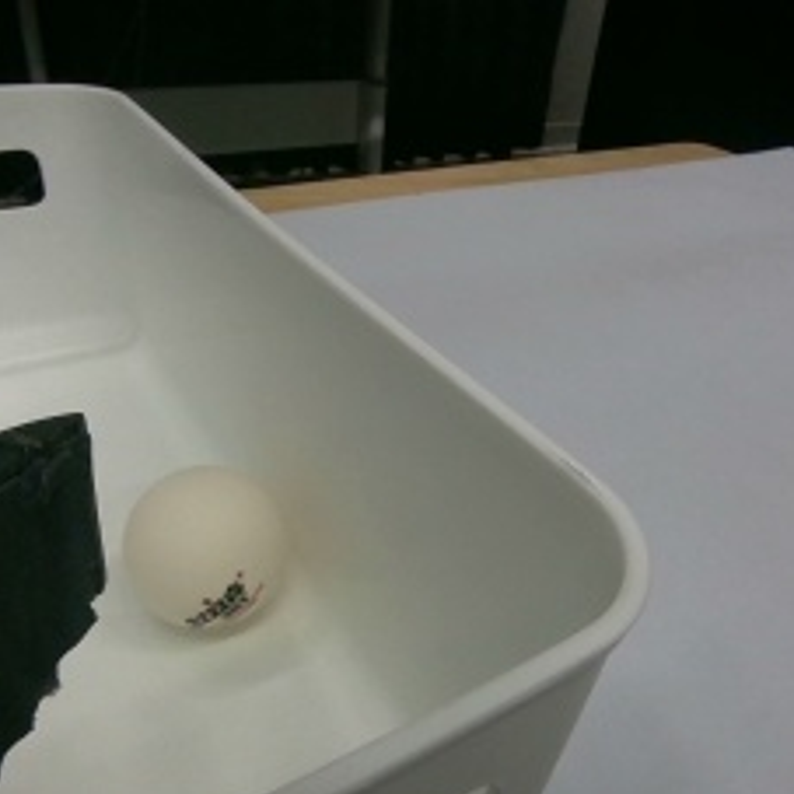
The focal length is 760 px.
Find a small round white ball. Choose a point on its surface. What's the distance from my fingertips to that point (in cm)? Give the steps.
Where the fingertips would meet: at (467, 470), depth: about 11.4 cm
Small round white ball: at (204, 547), depth: about 17.8 cm
Ahead = object depth - fingertip depth = 17.8 - 11.4 = 6.4 cm
Right of the fingertips: about -5.6 cm
Down from the fingertips: about 2.2 cm
Straight-line distance = sqrt(ahead^2 + right^2 + down^2) = sqrt(6.4^2 + (-5.6)^2 + 2.2^2) = 8.8 cm
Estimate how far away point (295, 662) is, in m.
0.192
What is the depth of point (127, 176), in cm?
26.6
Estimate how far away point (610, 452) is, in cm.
27.9
